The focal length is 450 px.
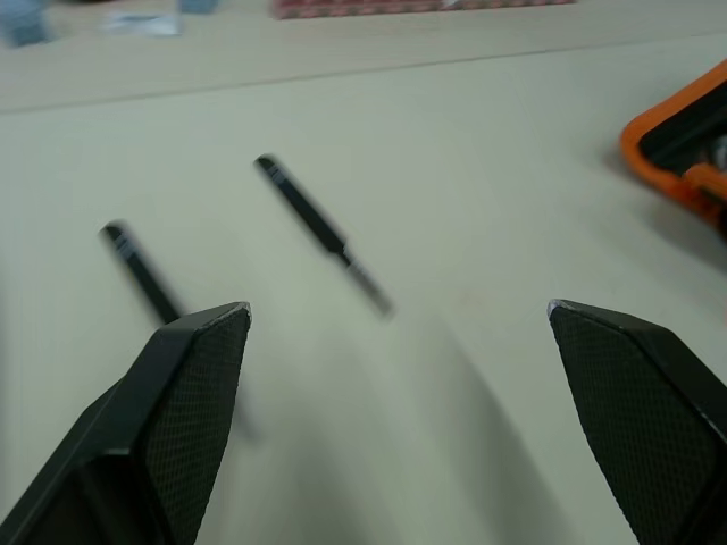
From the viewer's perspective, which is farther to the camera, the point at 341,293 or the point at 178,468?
the point at 341,293

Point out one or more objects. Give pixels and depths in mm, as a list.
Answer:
- tool roll (682, 154): 212 mm

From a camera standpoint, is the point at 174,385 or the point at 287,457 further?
the point at 287,457

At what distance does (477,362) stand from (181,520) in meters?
0.099

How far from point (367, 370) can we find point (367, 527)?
4.3cm

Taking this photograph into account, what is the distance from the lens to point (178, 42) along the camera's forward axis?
28.9 centimetres

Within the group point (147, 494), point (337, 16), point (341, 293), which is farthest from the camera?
point (337, 16)

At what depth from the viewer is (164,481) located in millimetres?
61

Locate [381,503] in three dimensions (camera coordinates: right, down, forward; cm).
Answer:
(0.5, 6.0, 11.5)

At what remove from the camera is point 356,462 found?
12.0cm

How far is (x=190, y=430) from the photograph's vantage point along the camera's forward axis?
0.069 m

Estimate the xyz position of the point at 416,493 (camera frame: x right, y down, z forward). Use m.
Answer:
(0.014, 0.058, 0.117)

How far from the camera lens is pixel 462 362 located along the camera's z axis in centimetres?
14.2

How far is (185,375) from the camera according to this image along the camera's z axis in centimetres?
6.7

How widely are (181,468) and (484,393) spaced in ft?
0.311

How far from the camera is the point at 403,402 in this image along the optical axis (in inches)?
5.22

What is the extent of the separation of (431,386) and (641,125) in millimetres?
188

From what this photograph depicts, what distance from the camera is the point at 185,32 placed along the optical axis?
30.1cm
